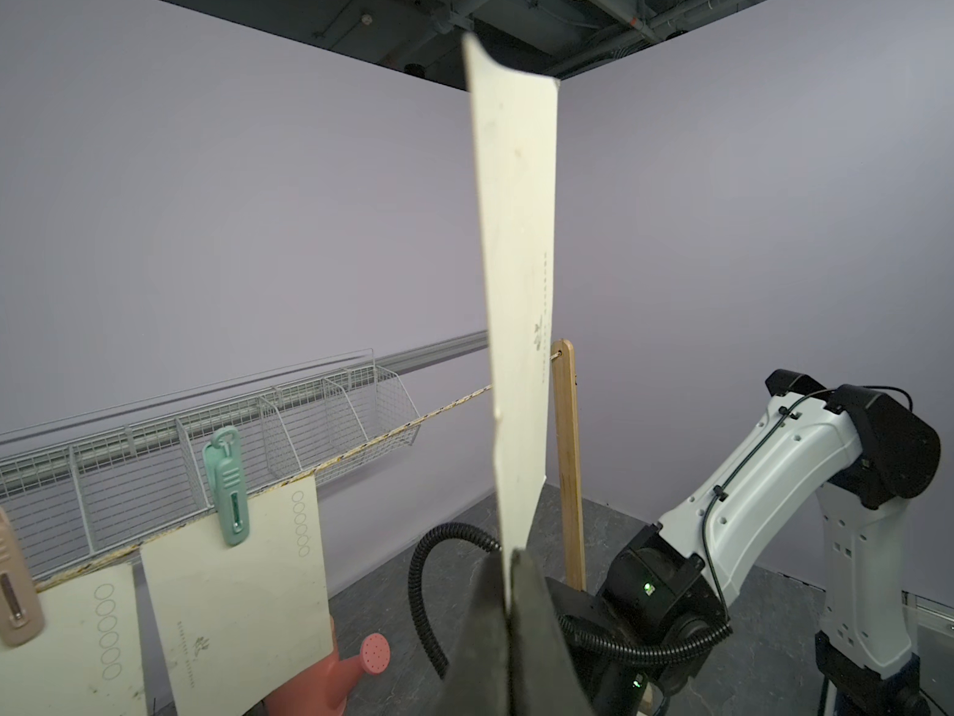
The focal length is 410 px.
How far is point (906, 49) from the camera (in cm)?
57.3
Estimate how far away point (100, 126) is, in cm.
54.1
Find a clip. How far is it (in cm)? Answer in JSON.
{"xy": [223, 451], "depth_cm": 24.4}
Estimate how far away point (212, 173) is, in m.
0.628
